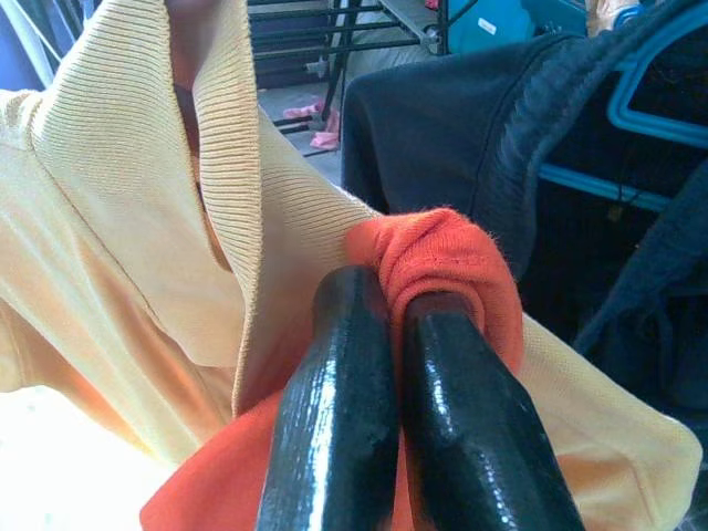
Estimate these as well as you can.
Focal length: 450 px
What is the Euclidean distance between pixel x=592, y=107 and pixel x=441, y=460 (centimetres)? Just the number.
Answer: 23.8
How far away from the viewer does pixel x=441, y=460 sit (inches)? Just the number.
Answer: 2.2
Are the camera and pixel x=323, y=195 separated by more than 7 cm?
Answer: Yes.
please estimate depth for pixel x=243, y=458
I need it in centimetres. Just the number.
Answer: 10.0
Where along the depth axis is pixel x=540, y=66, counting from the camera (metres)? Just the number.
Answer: 0.227
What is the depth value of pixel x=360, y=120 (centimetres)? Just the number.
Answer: 30.5
